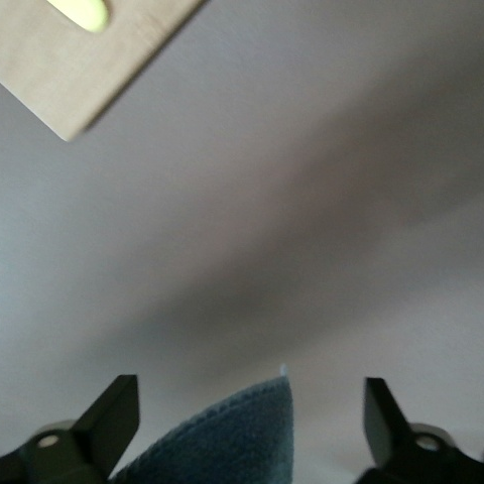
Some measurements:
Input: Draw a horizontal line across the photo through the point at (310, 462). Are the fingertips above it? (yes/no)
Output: yes
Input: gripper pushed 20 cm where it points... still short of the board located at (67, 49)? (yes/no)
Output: no
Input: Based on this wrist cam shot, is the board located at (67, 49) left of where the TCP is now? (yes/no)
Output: yes
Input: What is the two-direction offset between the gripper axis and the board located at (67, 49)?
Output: left: 12.0 cm, up: 16.9 cm
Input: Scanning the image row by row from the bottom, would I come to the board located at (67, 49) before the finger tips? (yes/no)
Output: no
